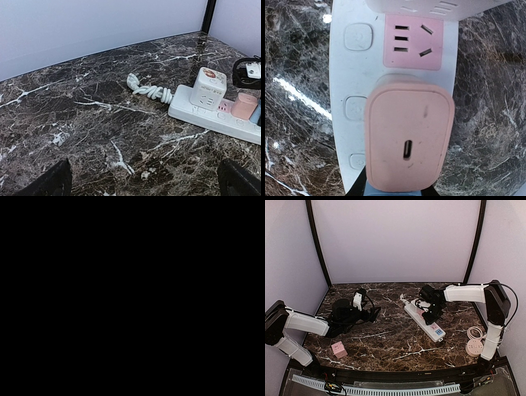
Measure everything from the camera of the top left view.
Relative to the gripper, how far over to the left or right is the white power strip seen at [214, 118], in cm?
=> 13.2 cm to the right
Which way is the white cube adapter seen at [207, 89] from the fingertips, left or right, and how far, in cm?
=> 11.3 cm to the right
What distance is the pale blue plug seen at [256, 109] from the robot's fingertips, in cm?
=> 29.4 cm
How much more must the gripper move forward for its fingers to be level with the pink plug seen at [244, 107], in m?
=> 0.189 m
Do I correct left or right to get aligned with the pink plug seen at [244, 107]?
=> right
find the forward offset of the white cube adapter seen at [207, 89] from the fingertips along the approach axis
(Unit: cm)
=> 20.9 cm
